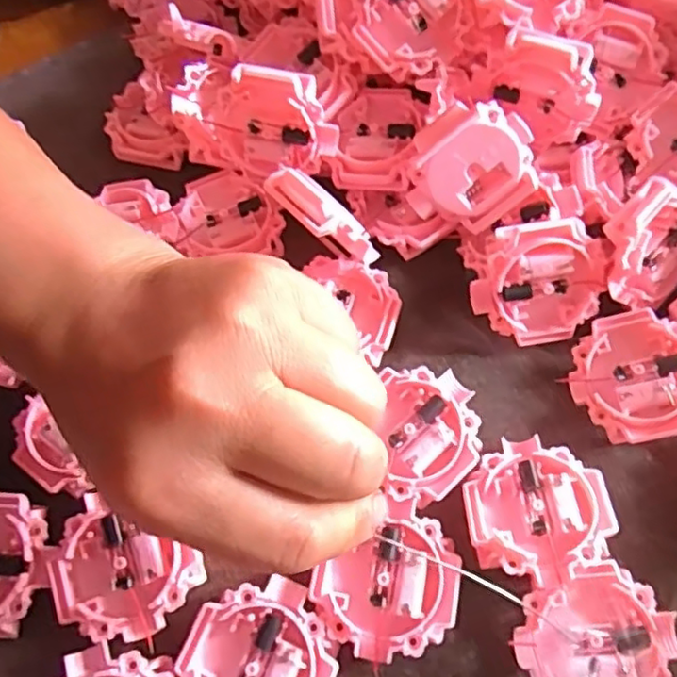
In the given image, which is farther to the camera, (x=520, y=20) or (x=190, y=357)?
(x=520, y=20)

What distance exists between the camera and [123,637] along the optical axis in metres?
0.237

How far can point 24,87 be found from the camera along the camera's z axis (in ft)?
1.195

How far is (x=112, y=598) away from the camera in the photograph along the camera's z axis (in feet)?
0.793

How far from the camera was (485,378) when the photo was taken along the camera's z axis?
0.890 ft

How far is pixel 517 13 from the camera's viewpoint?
0.264 m

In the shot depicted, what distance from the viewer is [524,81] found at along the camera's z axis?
269 millimetres

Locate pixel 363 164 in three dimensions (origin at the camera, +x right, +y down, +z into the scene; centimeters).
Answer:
(1.2, -7.7, 28.4)

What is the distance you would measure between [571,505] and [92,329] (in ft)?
0.567

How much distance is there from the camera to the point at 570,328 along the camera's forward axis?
0.267 metres

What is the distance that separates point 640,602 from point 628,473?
50mm

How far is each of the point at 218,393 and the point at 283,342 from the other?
2.2 cm

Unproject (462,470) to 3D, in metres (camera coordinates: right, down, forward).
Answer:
(0.048, 0.051, 0.245)

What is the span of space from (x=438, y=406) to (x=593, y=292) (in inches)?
3.16

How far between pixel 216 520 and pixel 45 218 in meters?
0.116

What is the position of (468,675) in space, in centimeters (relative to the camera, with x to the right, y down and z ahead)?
(4.7, 12.1, 23.1)

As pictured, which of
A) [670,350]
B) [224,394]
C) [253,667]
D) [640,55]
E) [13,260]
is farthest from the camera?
[640,55]

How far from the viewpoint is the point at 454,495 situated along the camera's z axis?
0.247m

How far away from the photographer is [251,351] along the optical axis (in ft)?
0.544

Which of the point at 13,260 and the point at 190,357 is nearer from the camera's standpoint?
the point at 190,357

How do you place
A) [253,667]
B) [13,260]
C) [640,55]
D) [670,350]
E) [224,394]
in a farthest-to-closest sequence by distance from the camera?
[640,55], [670,350], [253,667], [13,260], [224,394]

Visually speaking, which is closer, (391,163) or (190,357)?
(190,357)
